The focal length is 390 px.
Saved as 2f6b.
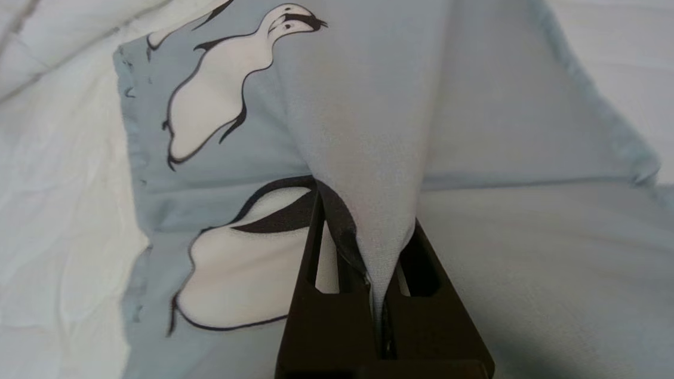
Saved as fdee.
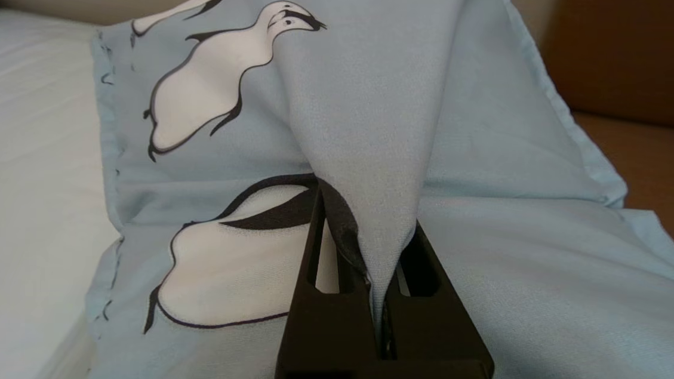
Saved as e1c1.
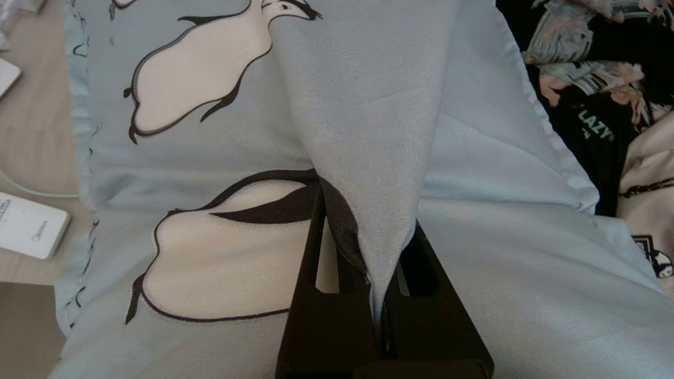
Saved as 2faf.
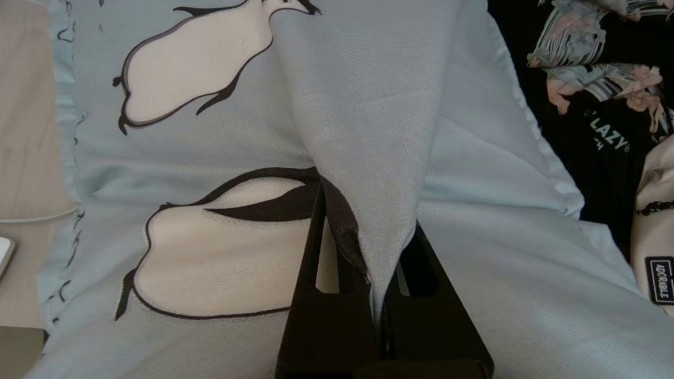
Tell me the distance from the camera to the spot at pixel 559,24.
0.402 meters
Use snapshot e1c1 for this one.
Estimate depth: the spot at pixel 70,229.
0.392 meters
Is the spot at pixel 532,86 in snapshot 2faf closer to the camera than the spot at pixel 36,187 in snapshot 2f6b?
yep
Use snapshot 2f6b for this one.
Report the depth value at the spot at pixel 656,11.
0.547 meters
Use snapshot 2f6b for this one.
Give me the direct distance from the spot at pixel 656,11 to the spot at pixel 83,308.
0.970 meters
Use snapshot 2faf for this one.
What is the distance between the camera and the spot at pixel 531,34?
0.405 meters
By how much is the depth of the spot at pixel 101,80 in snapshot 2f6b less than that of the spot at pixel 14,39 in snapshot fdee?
0.148 meters
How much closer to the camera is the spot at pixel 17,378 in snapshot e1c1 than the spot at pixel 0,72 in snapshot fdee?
0.217 meters
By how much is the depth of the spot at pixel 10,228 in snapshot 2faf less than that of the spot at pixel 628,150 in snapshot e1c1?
0.111 meters
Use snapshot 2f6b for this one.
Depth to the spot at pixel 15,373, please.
0.597 meters
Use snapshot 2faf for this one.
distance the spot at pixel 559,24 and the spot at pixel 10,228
0.571 meters
